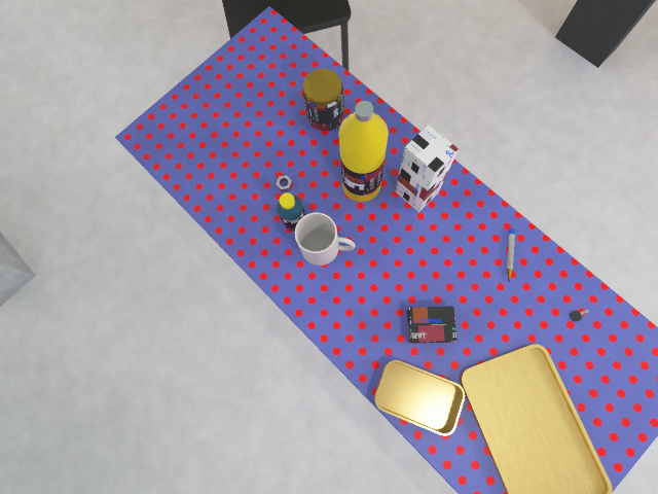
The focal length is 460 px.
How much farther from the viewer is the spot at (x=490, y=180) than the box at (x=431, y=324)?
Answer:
Approximately 1.009 m.
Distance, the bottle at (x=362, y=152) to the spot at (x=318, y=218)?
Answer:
Approximately 0.193 m.
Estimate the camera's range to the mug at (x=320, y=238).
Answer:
Approximately 1.008 m.
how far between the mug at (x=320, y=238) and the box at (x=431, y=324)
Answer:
Approximately 0.301 m.
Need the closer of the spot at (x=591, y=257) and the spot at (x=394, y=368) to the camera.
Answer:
The spot at (x=394, y=368).
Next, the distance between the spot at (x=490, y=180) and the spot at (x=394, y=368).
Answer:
Approximately 1.234 m.
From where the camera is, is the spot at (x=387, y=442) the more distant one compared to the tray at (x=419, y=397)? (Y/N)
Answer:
Y.
